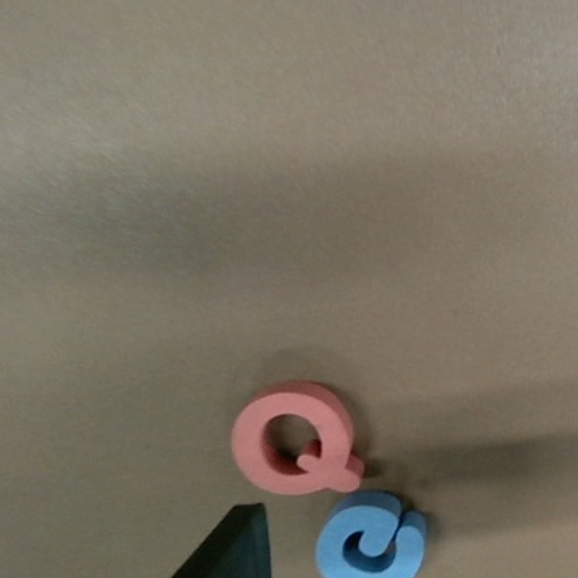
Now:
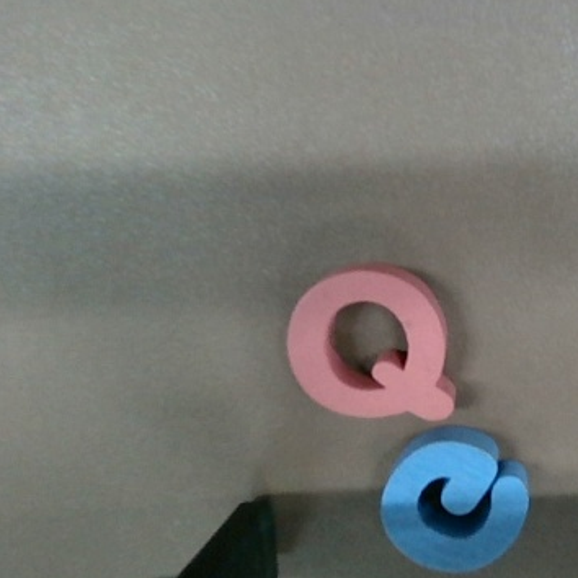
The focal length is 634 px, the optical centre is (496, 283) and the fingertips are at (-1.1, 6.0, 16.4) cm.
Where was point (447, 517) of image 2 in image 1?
[365, 558]
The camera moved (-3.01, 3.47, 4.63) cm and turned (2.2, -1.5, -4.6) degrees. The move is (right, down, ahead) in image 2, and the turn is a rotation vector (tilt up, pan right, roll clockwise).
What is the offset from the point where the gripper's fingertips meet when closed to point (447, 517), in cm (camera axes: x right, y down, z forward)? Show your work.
In image 1: (365, 558)
Lens distortion: small
With the camera's turn undone = (365, 558) rotated by (-2.2, 1.5, 4.6) degrees = (357, 575)
Parallax in x = 357 - 447 = -90 px
Pixels from centre = 357 - 496 = -139 px
Depth = (focal length · move right - pixels from centre · move ahead) / parallax = (634 · (-3.01) - (-139) · 4.63) / (-90) = (-1908.34 - (-643.57)) / (-90) = -1264.77 / (-90) = 14.1 cm
Right of the camera = (x - centre x) · depth / focal length = (447 - 496) · 14.1 / 634 = -1.1 cm
Down from the camera = (y - centre y) · depth / focal length = (517 - 283) · 14.1 / 634 = 5.2 cm
Offset = (right, down, depth) - fingertips = (-1.1, 5.2, 14.1) - (-1.1, 6.0, 16.4) = (0.0, -0.8, -2.3) cm
Between the fingers? maybe
